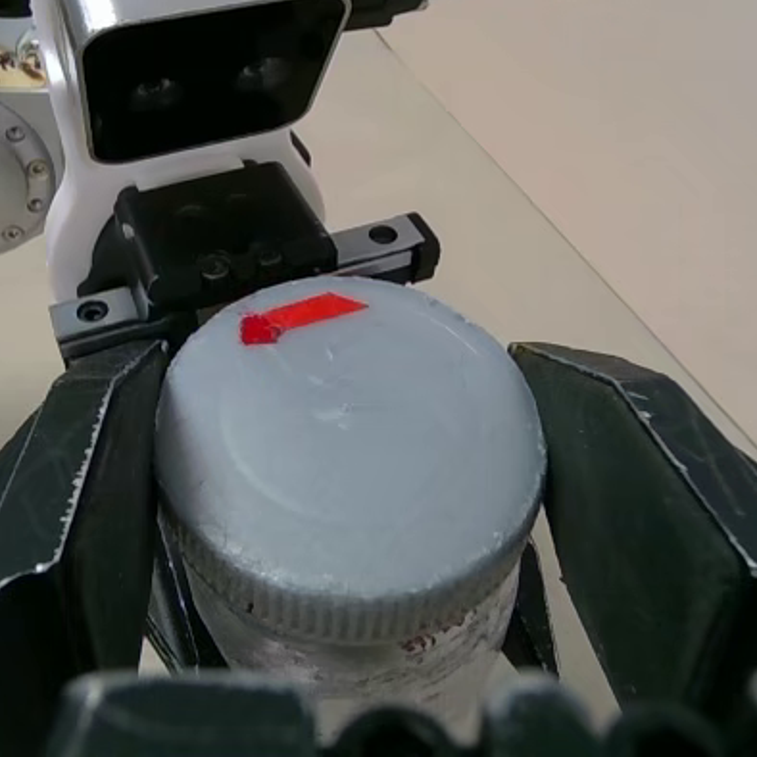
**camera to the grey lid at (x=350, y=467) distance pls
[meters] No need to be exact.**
About 0.09 metres.

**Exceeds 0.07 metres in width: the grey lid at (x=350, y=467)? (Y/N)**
N.

